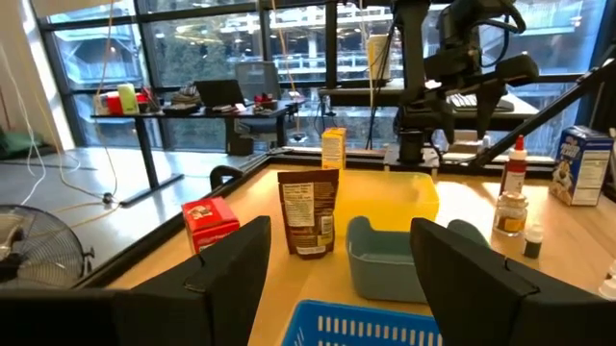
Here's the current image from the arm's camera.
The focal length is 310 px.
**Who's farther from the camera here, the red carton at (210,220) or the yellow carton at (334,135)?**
The yellow carton

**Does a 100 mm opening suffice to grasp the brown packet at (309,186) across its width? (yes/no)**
Yes

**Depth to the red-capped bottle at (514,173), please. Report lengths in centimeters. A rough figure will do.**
Approximately 55 cm

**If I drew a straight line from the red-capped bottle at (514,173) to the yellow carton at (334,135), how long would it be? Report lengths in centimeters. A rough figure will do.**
Approximately 33 cm

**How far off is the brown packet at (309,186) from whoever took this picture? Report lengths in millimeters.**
Approximately 403 mm

